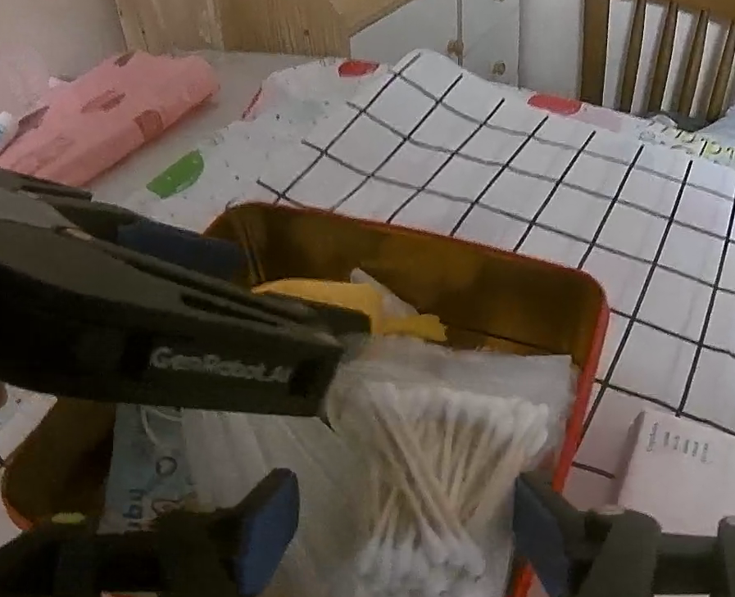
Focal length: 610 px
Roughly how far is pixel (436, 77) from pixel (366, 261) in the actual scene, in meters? 0.237 m.
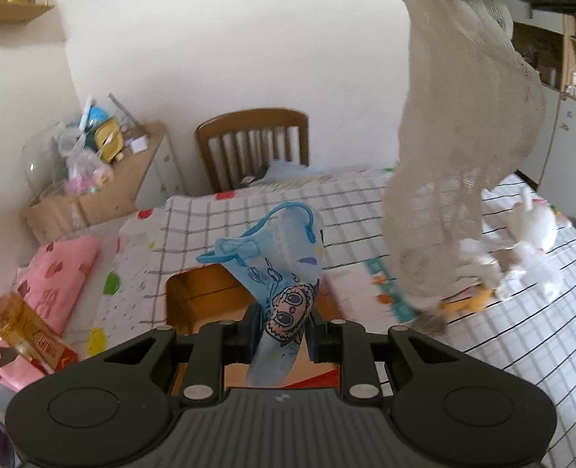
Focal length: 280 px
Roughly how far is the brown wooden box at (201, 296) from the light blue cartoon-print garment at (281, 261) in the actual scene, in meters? 0.280 m.
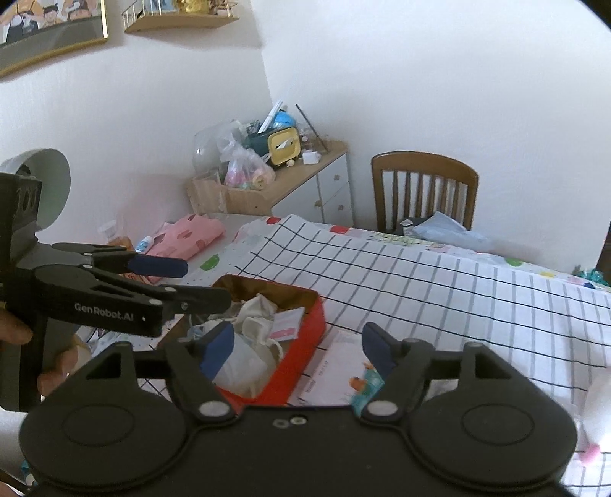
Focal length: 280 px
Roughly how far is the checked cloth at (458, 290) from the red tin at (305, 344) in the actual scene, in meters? 0.270 m.
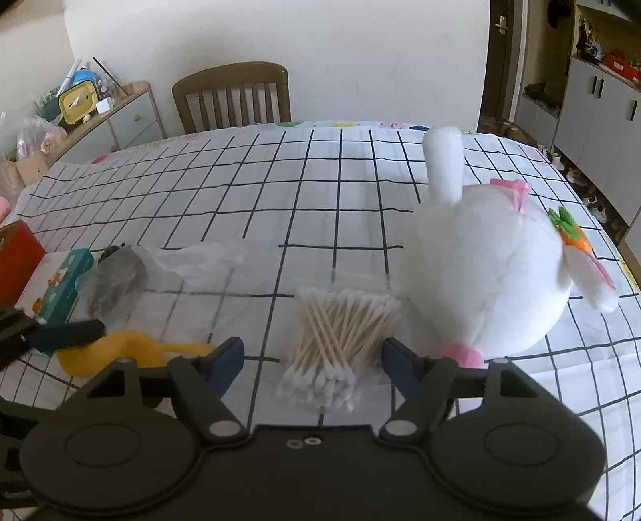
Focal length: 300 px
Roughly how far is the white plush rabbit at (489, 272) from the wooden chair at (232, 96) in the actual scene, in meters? 1.067 m.
